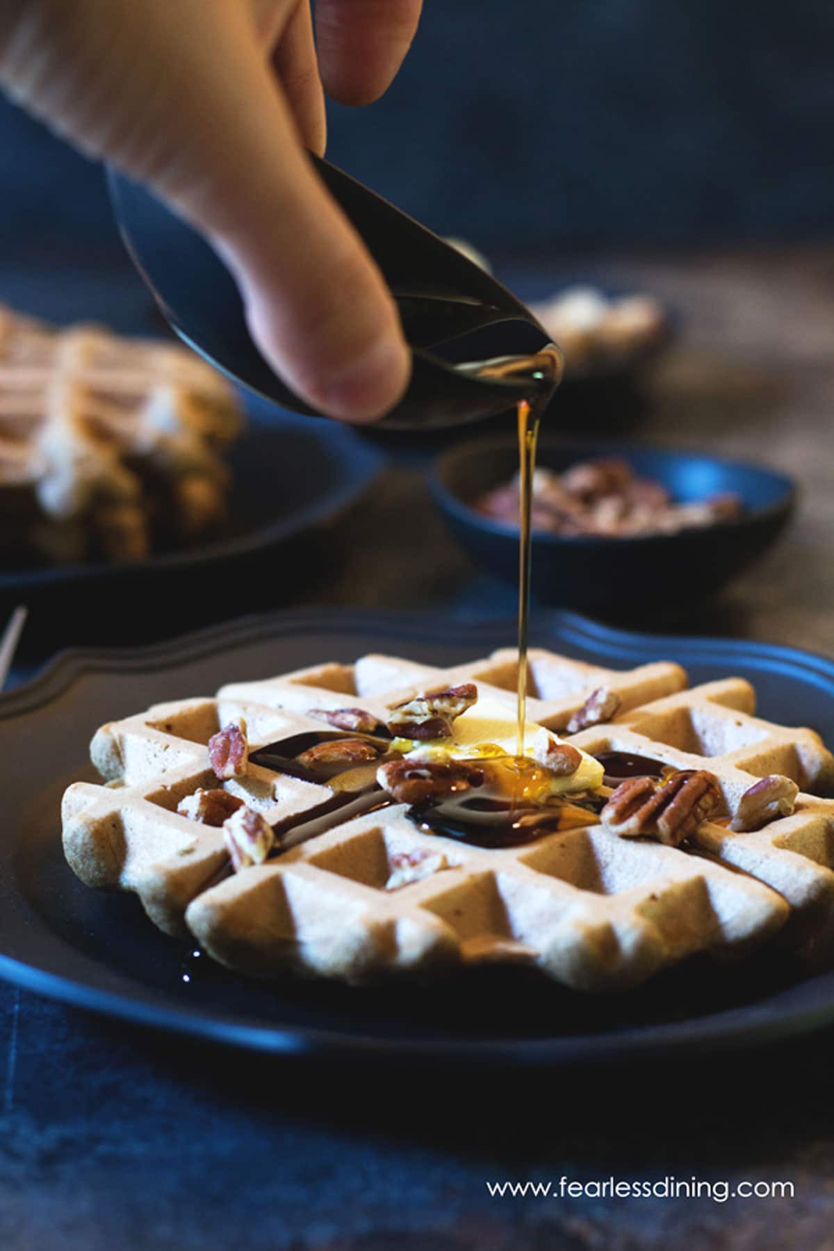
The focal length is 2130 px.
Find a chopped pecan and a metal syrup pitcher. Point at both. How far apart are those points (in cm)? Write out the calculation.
Chopped pecan: at (663, 806), depth ~ 38.5 cm
Metal syrup pitcher: at (419, 279), depth ~ 36.4 cm
Gap across the image ~ 10.2 cm
Depth gap = 38.5 - 36.4 = 2.1 cm
Straight-line distance = sqrt(gap across the image**2 + depth gap**2) = sqrt(10.2**2 + 2.1**2) = 10.4 cm
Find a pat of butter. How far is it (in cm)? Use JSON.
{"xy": [507, 739], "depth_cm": 40.9}
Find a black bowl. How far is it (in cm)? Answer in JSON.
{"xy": [616, 558], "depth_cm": 54.5}
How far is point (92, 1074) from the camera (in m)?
0.36
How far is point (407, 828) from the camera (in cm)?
38.7
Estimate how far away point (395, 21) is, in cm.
41.1
